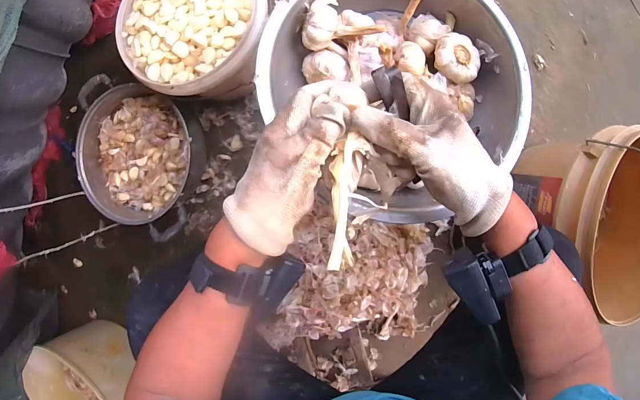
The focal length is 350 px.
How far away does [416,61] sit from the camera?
381 mm

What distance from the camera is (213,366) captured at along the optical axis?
28.2 cm

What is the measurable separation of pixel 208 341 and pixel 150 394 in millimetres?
80

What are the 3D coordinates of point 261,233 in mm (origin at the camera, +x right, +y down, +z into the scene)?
(-43, 25, 257)

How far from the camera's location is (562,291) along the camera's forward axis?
24.5 centimetres

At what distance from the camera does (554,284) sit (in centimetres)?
24.7

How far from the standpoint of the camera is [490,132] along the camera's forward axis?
0.396 metres

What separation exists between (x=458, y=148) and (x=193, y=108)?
0.643 metres

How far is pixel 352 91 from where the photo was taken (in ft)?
0.903

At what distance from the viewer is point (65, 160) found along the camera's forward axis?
774 millimetres

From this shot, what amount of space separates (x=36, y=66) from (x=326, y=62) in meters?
0.448

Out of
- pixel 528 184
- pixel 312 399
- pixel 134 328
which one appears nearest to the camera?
pixel 134 328

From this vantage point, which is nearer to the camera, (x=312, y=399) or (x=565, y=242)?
(x=565, y=242)

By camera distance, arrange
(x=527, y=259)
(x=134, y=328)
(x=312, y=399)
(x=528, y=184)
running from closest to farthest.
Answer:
(x=527, y=259)
(x=134, y=328)
(x=312, y=399)
(x=528, y=184)

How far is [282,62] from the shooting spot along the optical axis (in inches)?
15.28

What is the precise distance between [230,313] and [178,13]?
469 millimetres

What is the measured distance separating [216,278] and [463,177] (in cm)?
20.4

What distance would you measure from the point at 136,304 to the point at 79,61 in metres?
0.780

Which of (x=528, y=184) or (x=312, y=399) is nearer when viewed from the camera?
(x=312, y=399)

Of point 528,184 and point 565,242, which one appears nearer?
point 565,242

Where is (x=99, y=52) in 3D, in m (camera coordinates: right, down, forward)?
(-0.572, -0.393, 0.735)

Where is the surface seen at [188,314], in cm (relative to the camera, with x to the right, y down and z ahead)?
(-10.6, 9.8, 26.8)

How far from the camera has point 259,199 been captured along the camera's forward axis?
0.836 ft
